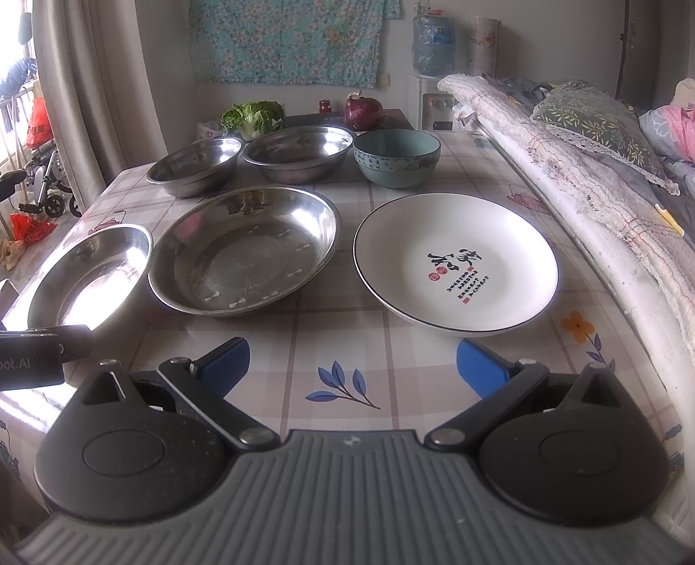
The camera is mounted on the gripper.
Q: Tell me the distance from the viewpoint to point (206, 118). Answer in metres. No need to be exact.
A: Close to 1.95 metres.
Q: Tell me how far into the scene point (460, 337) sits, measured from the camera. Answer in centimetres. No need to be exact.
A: It's about 24 centimetres away.
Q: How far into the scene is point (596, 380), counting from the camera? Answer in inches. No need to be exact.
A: Looks like 3 inches.
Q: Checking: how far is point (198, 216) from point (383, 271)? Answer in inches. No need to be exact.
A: Roughly 9 inches in a straight line.
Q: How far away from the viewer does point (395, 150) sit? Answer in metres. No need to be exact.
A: I'd say 0.44 metres.
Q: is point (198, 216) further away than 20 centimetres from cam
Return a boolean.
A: true
